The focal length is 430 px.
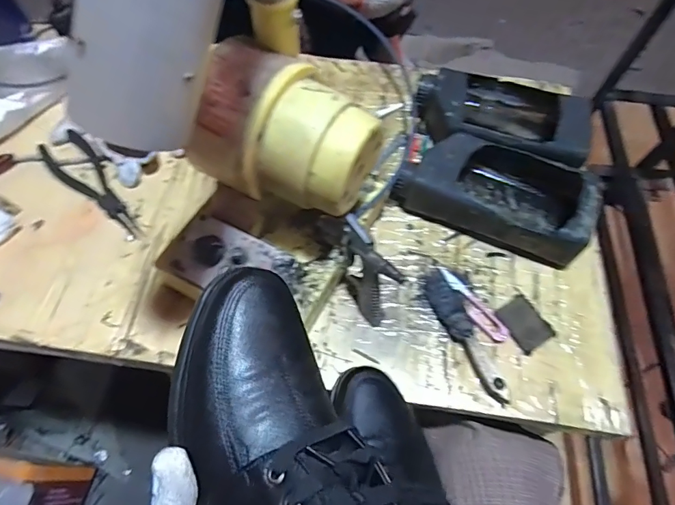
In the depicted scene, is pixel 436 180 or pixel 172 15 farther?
pixel 436 180

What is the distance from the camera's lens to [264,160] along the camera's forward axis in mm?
345

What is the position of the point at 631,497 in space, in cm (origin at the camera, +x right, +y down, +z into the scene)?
(55.7, 46.4, 81.8)

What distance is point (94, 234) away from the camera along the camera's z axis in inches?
20.25

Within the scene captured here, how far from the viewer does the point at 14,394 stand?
2.905ft

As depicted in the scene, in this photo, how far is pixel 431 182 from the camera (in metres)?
0.49

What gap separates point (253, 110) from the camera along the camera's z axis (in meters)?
0.33

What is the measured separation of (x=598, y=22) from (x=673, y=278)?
1013 mm

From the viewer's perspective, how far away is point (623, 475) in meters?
0.85

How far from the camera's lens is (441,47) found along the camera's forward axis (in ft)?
5.08

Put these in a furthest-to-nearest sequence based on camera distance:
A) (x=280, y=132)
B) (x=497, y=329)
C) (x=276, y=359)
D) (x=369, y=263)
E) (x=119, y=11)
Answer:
1. (x=497, y=329)
2. (x=369, y=263)
3. (x=280, y=132)
4. (x=276, y=359)
5. (x=119, y=11)

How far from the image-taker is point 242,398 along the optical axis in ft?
0.86

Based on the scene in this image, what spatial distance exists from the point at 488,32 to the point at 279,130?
158.6 cm

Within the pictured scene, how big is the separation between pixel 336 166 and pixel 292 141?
0.04 m

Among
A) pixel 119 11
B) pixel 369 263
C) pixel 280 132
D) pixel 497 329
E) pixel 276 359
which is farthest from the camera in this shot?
pixel 497 329

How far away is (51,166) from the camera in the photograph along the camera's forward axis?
0.56 metres

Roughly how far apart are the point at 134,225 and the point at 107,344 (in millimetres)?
146

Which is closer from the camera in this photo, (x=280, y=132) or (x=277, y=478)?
(x=277, y=478)

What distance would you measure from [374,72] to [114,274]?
0.47 metres

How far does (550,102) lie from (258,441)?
0.56m

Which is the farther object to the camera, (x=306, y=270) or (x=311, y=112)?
(x=306, y=270)

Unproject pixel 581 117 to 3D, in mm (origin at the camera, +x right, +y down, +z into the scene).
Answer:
(314, -175, 558)

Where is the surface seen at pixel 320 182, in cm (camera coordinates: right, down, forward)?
(-1.4, -5.6, 34.4)
